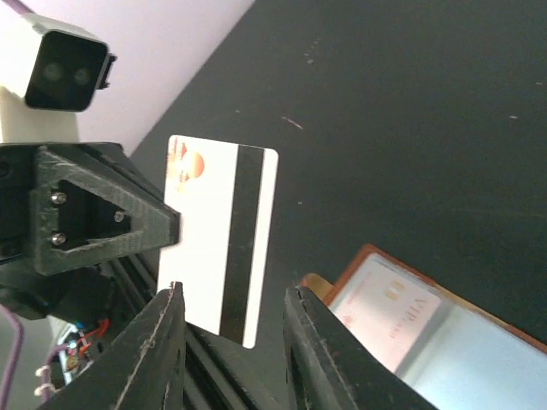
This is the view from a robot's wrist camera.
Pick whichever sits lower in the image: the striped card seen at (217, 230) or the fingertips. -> The fingertips
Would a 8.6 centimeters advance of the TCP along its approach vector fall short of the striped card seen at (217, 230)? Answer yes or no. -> No
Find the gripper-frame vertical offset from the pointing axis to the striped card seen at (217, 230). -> 2.4 centimeters down
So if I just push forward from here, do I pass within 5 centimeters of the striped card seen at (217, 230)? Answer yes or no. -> Yes
